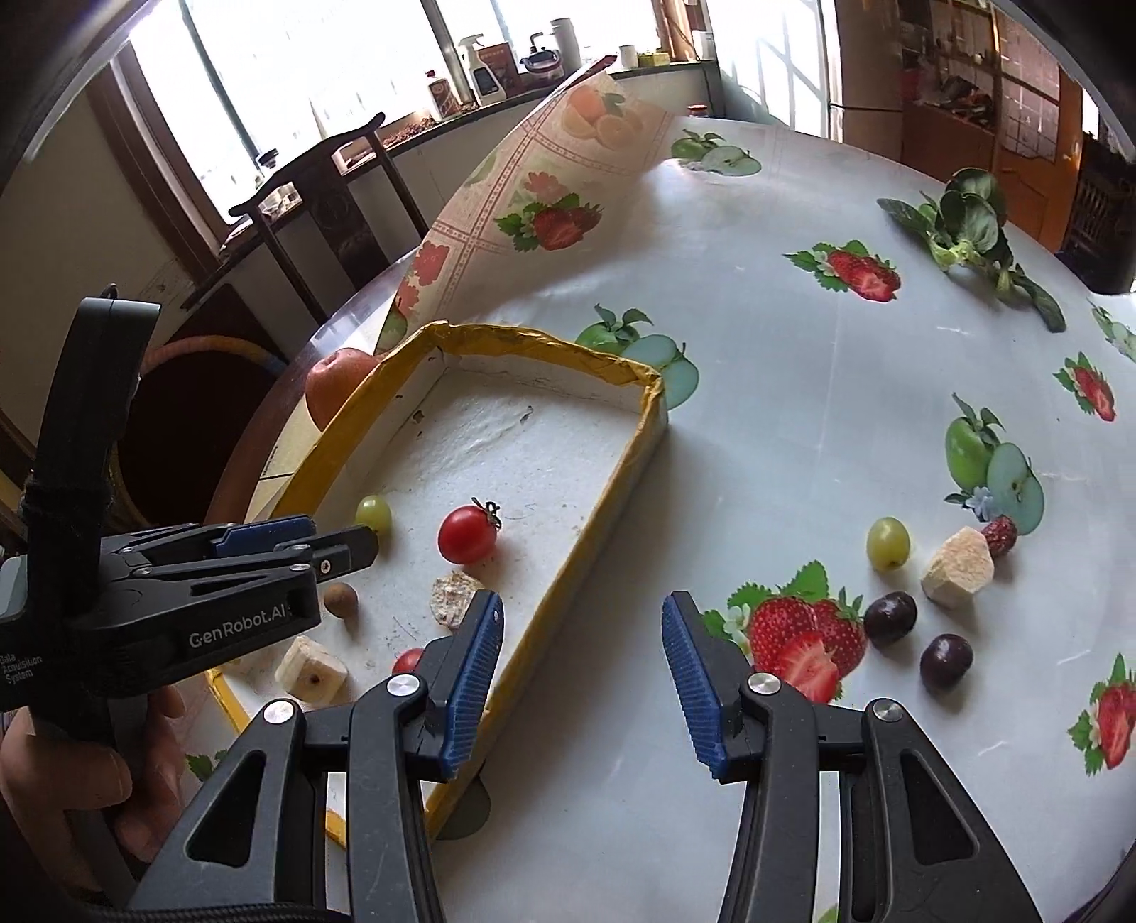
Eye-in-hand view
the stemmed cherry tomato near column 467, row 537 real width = 2.9cm.
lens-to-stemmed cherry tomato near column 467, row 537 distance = 21.8cm.
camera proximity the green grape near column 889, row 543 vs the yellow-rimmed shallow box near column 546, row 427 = The green grape.
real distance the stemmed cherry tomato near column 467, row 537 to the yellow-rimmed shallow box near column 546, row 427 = 9.1cm.
